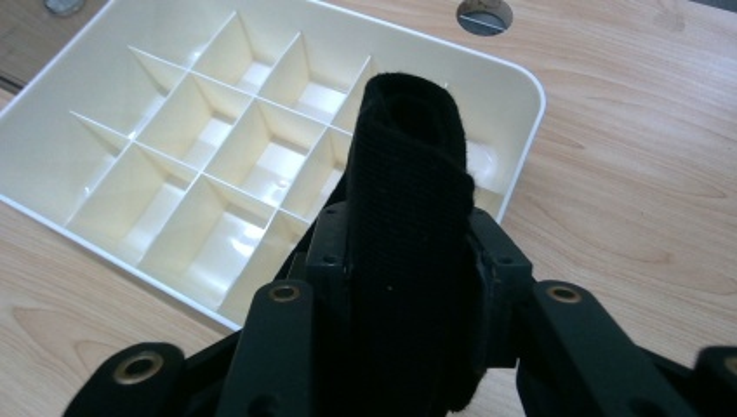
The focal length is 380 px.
Query: From the camera, how far is the strap at pixel <409, 174>?
Result: 0.066 metres
Query: Which has more distance from the camera: point <623, 261> or point <671, 87>?
Result: point <671, 87>
Query: How much distance separates the camera from point <699, 148>?
Result: 0.275 metres
Query: camera distance: point <153, 178> less than point <504, 70>?
Result: no
Query: How far would I have to move to get from the strap at pixel <409, 174> to point <699, 148> in a straight line?
Result: 0.318 metres
Query: Is point <70, 235> at less than 0.1 metres from the camera?
Result: no
Query: Please tell me the depth of point <132, 132> as seen from the camera.
Result: 0.304 metres
